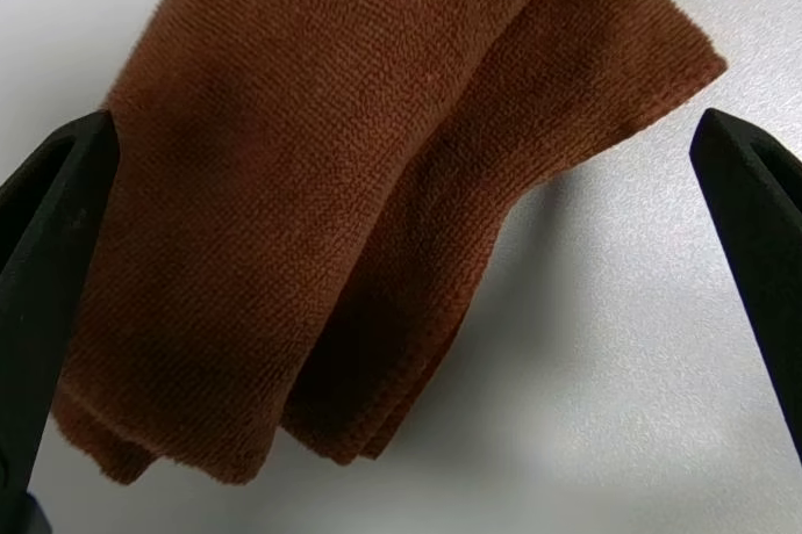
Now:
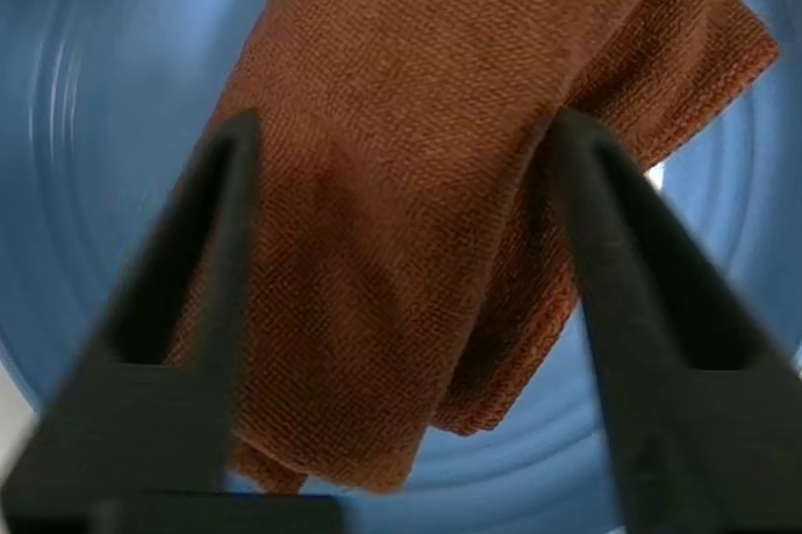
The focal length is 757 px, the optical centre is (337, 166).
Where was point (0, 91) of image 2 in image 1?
out of view
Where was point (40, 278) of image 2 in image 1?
out of view
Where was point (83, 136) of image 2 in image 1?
out of view
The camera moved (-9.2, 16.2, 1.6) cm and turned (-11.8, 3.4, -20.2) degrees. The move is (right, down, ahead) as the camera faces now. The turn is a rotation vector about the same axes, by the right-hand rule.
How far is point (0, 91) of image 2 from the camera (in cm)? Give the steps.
Same point in image 1: out of view, so can't triangulate
Depth ≈ 19.2 cm
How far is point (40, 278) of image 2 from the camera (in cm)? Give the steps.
Same point in image 1: out of view, so can't triangulate
Depth ≈ 19.7 cm
